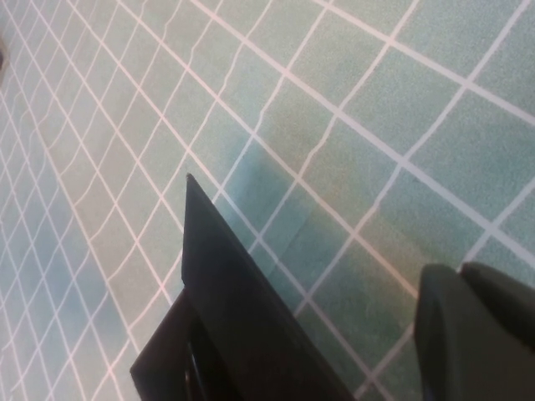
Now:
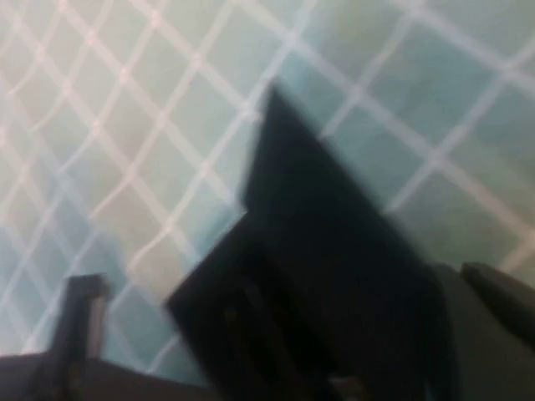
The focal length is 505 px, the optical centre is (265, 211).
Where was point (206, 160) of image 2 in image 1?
hidden
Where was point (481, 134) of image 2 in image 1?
[383, 214]
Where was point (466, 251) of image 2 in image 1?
[372, 316]
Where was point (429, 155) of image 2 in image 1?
[346, 231]
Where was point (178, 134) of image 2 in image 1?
[168, 211]
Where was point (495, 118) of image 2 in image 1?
[393, 200]
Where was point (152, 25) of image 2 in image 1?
[156, 123]
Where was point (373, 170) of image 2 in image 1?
[306, 243]
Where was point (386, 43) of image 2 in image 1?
[318, 139]
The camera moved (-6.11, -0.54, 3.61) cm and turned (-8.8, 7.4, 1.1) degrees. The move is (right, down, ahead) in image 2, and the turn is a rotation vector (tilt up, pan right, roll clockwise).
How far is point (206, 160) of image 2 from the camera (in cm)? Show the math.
In image 1: hidden, so can't triangulate
Depth by eye ≈ 28.5 cm
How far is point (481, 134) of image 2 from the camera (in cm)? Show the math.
In image 1: (383, 214)
Lens distortion: small
With the camera's turn undone = (383, 214) rotated by (8.8, -7.4, -1.1) degrees = (316, 135)
Parallax in x = 316 − 481 = -165 px
Pixels from centre = 316 − 265 = 51 px
Depth = (focal length × move right − pixels from centre × move ahead) ÷ parallax = (505 × (-6.11) − 51 × 3.61) ÷ (-165) = (-3085.55 − 184.11) ÷ (-165) = -3269.66 ÷ (-165) = 19.8 cm
